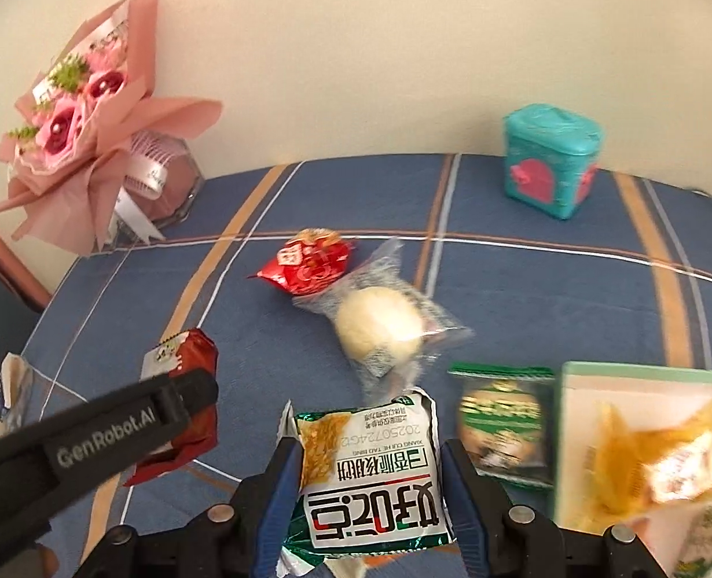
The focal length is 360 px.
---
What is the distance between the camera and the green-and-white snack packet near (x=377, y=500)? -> The depth is 9.4cm.
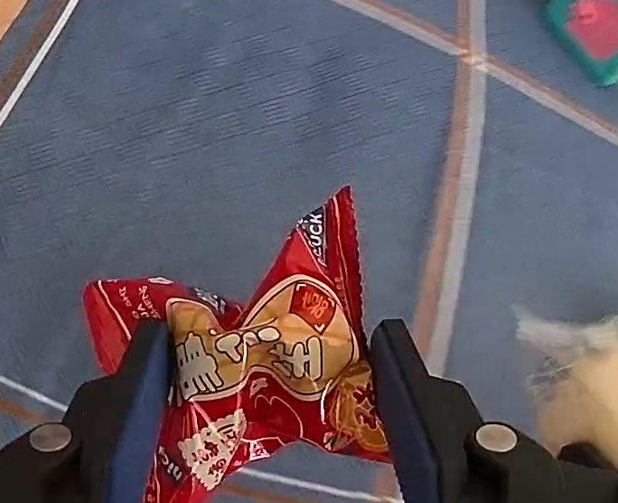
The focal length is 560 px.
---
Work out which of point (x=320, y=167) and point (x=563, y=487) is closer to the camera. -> Closer: point (x=563, y=487)
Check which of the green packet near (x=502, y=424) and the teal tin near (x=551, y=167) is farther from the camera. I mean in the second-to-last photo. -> The teal tin is deeper.
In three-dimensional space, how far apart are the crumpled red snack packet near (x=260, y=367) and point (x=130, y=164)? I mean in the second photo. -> Best guess: 12.1cm.
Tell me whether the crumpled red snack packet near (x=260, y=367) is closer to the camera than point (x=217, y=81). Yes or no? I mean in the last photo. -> Yes.
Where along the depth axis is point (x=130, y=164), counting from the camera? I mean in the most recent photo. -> Roughly 20.5cm from the viewpoint.
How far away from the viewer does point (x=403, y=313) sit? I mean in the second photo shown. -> About 22.7cm from the camera.
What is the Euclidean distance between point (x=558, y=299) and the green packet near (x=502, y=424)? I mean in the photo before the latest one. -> Roughly 11.5cm in a straight line.
